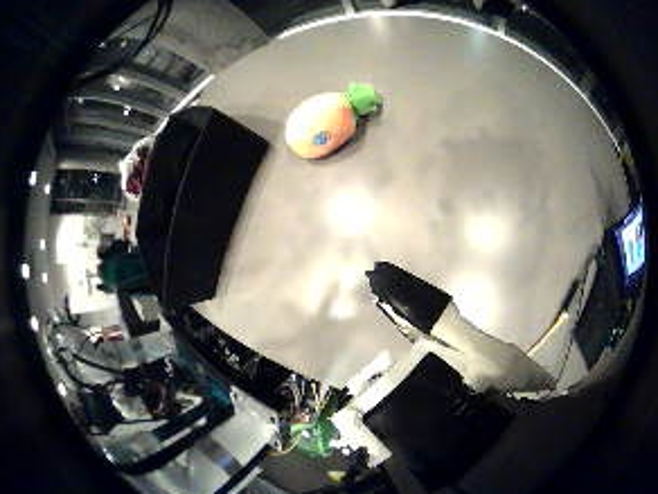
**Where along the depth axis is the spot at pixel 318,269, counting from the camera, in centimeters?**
Roughly 26.7 cm.

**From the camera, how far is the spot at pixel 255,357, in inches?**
The camera is 16.4 in from the spot at pixel 255,357.

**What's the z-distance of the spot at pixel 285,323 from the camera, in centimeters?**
I'd say 29.3 cm.

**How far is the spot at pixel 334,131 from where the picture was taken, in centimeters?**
That's 20.0 cm.

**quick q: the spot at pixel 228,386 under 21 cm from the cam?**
No

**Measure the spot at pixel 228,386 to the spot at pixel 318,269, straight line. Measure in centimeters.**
The distance is about 40.7 cm.

